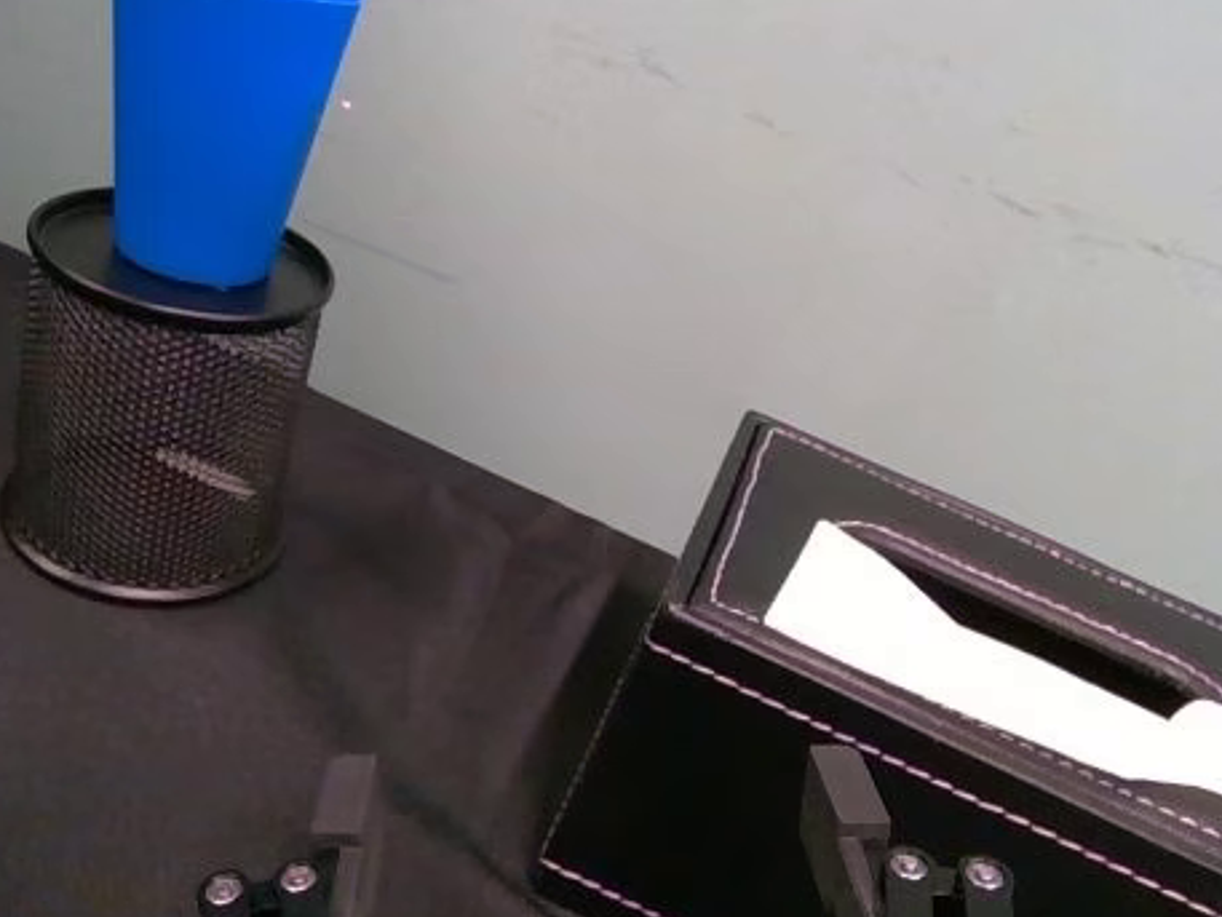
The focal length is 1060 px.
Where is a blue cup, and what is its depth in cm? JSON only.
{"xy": [228, 30], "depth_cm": 24.6}
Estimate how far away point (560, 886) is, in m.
0.265
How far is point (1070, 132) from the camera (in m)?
0.592
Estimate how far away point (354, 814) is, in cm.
14.7
